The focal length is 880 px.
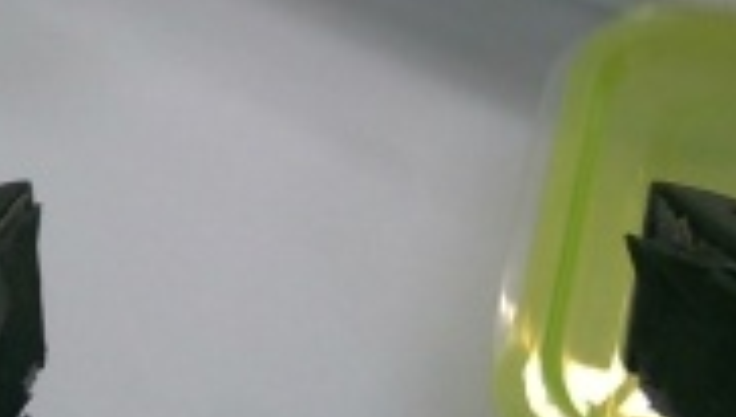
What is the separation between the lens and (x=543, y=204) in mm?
199

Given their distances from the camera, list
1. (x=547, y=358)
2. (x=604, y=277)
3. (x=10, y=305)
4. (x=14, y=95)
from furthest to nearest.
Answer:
(x=14, y=95) > (x=604, y=277) > (x=547, y=358) > (x=10, y=305)

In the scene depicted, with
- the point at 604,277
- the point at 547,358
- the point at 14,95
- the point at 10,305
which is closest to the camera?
the point at 10,305

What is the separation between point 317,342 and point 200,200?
6.4cm

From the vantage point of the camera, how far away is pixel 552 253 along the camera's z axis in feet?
0.630

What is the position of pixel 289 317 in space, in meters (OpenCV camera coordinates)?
(-0.023, 0.031, 0.254)

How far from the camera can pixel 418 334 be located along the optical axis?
24.5 centimetres

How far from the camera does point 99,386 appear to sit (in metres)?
0.253

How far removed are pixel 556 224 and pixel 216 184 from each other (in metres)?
0.124

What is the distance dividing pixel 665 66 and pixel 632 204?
49mm

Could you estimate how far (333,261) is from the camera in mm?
260

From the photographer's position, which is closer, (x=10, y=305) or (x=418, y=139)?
(x=10, y=305)

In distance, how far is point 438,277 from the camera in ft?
0.825

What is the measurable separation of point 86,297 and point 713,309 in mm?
219

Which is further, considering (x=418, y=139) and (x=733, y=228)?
(x=418, y=139)

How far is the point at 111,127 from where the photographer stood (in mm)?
299

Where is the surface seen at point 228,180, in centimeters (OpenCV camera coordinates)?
(-4.5, -0.9, 28.0)

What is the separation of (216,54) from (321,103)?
0.047 m

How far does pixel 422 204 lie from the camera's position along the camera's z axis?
263 millimetres

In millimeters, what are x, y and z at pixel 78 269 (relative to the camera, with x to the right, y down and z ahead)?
(-93, 20, 275)

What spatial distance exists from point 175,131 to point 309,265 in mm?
72

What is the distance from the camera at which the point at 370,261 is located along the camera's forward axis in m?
0.257
